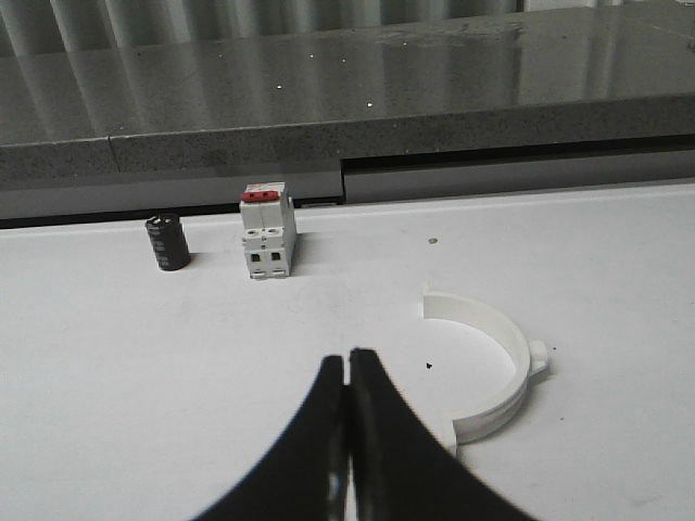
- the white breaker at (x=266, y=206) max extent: 8 centimetres.
